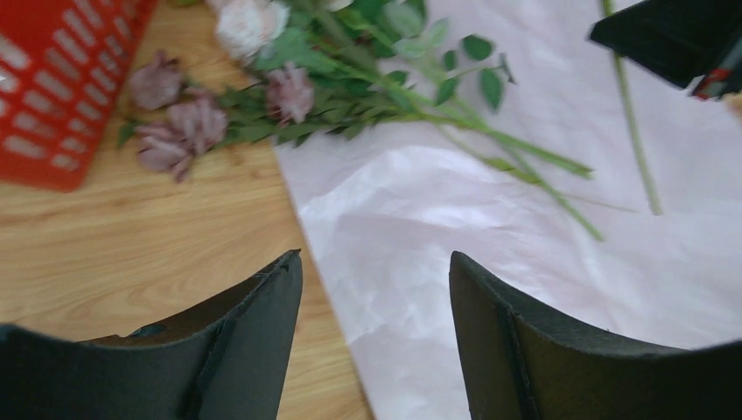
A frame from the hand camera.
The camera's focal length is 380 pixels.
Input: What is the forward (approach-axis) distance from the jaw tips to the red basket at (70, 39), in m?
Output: Still 0.161 meters.
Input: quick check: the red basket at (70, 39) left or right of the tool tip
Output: I'd say left.
